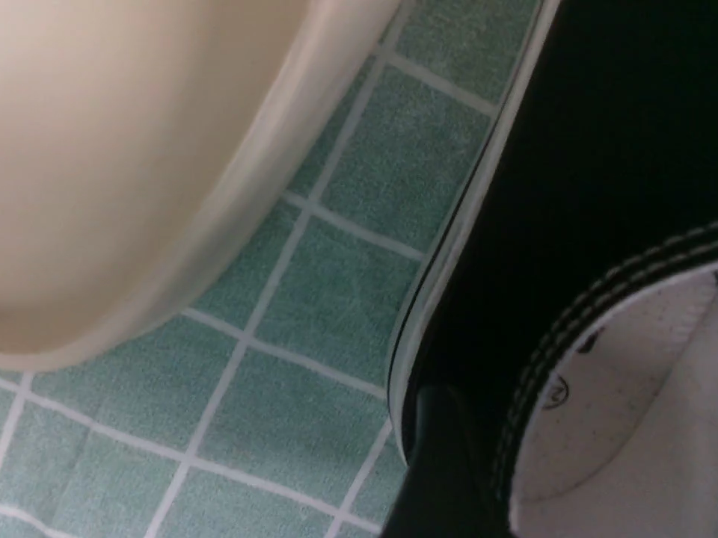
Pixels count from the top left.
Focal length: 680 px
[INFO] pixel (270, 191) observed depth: 16.4 cm
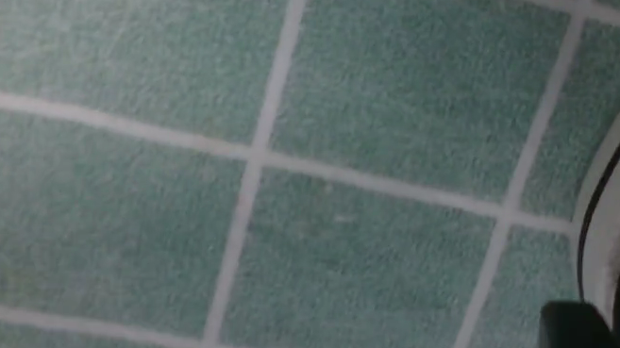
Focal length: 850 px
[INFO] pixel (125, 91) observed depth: 14.9 cm
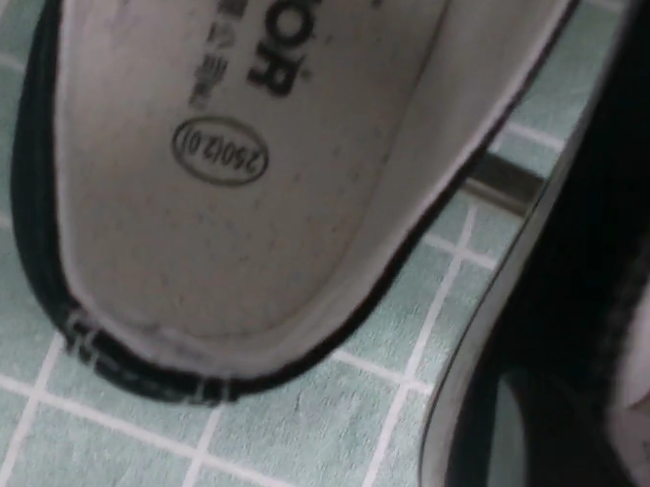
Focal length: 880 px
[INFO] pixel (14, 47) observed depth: 23.8 cm
